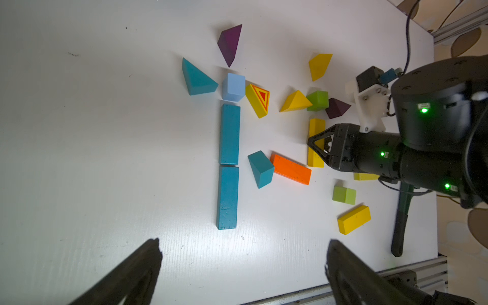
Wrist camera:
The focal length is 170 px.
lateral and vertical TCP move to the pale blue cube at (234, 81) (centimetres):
left 1, then up 6
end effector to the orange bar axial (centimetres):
20
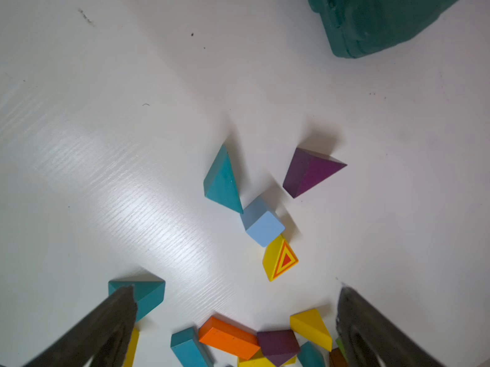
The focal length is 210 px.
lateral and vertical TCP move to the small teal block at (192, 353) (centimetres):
left 6, then down 22
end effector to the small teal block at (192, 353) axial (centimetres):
8
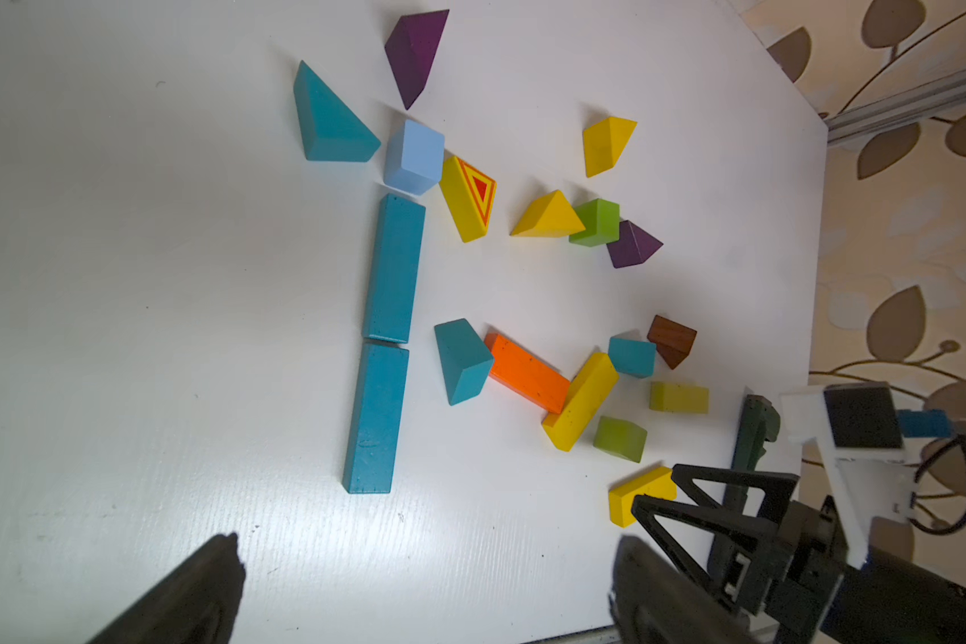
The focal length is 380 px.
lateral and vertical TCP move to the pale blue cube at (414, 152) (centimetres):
left 1, then up 8
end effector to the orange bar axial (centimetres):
20
